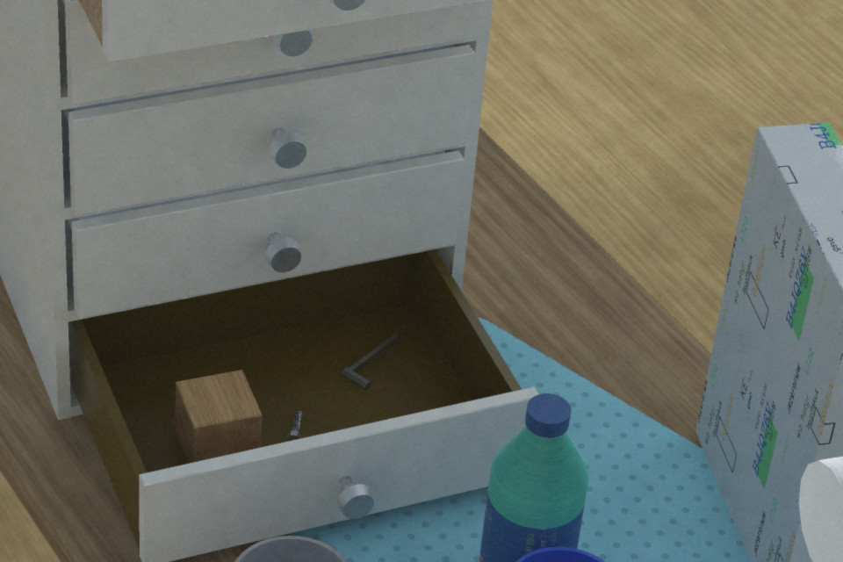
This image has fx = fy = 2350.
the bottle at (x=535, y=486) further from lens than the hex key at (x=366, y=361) No
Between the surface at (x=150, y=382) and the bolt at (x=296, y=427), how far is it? 0.4ft
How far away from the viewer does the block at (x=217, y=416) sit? 5.7ft
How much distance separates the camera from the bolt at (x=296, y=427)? 5.9ft
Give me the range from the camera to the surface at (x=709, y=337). 9.6ft
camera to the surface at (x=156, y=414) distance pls 6.0ft
